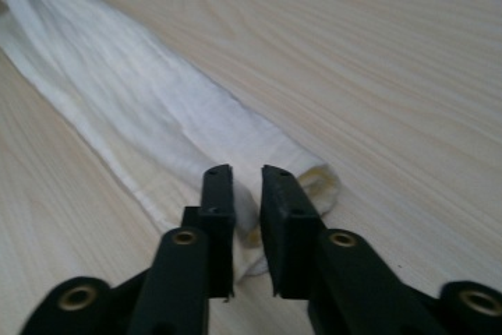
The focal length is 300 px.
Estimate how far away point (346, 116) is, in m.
0.18
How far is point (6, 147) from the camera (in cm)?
19.4
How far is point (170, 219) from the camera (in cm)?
15.1
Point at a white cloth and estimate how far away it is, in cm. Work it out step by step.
Pixel: (161, 122)
Edges: (116, 175), (195, 68)
Size in pixels = sqrt((195 - 116)^2 + (175 - 68)^2) = 133 px
Actual size ≈ 8.1 cm
Depth = focal length * actual size / size in pixels = 300 * 8.1 / 133 = 18.3 cm
